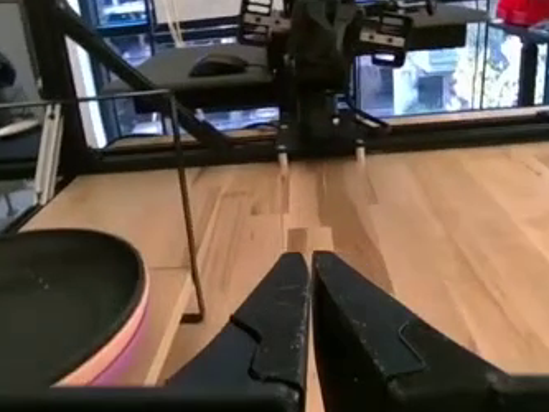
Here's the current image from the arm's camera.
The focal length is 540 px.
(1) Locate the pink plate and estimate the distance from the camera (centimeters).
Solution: (106, 353), 25.7 cm
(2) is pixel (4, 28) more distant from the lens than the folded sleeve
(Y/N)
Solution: folded sleeve not found
